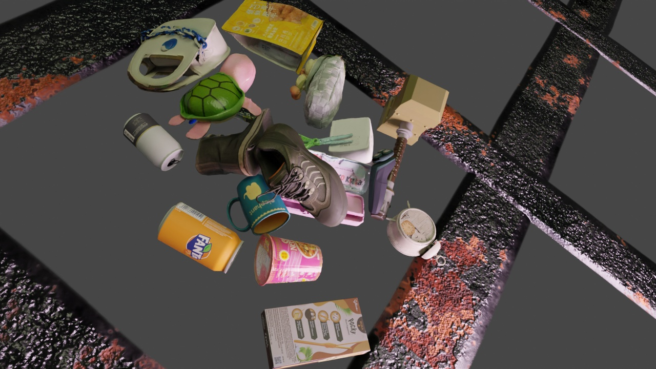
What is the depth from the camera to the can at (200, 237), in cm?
86.0
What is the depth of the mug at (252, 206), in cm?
93.8
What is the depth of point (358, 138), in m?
1.06
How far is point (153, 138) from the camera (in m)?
0.90
